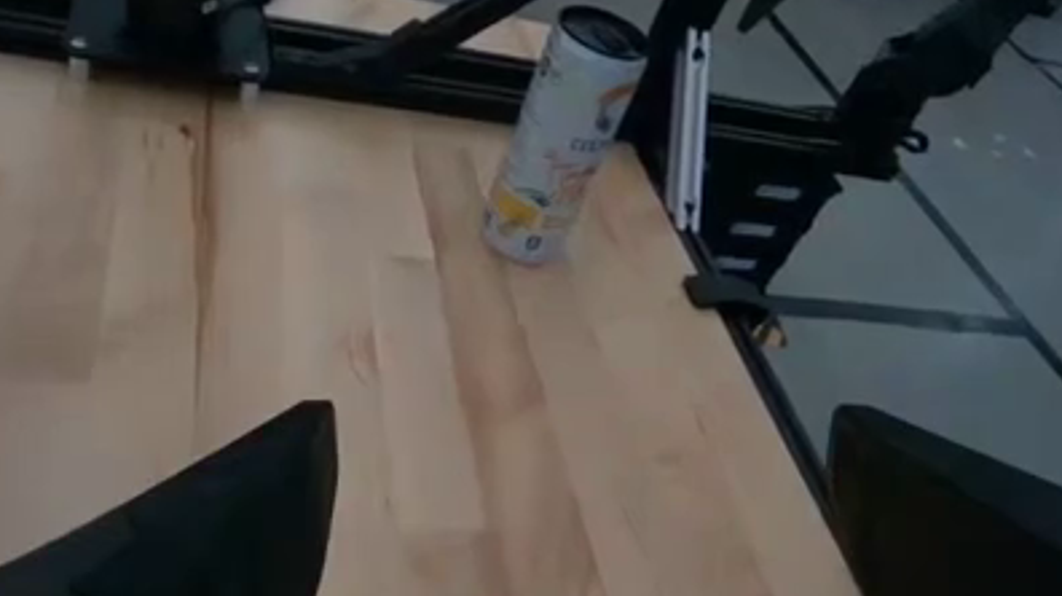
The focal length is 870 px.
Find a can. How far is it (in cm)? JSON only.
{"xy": [588, 73], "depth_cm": 47.3}
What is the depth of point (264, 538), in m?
0.078
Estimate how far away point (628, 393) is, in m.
0.514
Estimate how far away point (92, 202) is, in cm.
48.8
